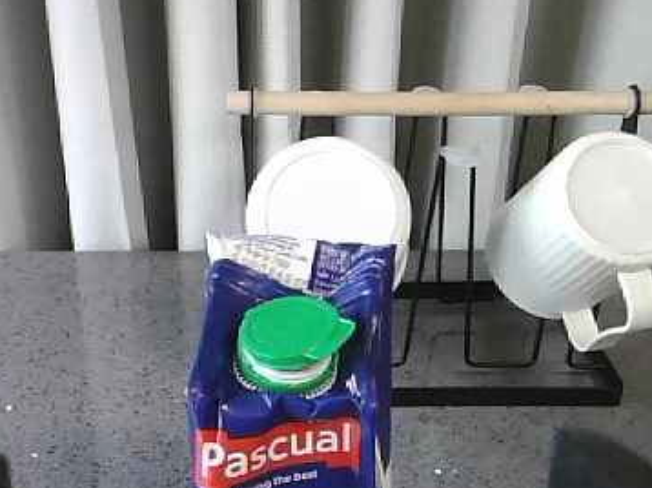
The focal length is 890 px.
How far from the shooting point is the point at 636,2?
0.639 meters

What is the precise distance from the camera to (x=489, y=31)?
629 mm

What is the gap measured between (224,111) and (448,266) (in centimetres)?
20.3

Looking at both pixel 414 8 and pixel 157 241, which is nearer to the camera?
pixel 414 8

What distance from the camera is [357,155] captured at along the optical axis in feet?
1.500

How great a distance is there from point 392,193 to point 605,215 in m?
0.109

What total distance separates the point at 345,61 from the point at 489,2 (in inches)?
4.12

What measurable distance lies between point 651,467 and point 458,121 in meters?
0.559

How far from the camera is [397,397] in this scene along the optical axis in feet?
1.745

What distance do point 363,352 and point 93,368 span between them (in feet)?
1.116

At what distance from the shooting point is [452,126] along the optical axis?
642 millimetres

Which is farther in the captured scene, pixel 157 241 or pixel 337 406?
pixel 157 241

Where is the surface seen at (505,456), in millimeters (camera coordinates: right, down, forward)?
(101, 119, 501)

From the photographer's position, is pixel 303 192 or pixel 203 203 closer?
pixel 303 192

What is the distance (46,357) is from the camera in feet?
1.871

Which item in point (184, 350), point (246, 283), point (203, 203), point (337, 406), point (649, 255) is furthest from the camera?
point (203, 203)

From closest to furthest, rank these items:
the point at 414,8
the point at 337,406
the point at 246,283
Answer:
the point at 337,406 → the point at 246,283 → the point at 414,8

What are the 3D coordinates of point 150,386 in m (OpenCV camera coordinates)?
(-0.109, 0.088, 0.547)

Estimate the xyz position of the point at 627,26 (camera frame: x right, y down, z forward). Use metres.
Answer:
(0.214, -0.154, 0.649)

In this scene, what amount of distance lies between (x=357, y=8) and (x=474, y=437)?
11.40 inches

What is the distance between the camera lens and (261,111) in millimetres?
507

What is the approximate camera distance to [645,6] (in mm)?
637

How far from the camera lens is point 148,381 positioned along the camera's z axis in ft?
1.805
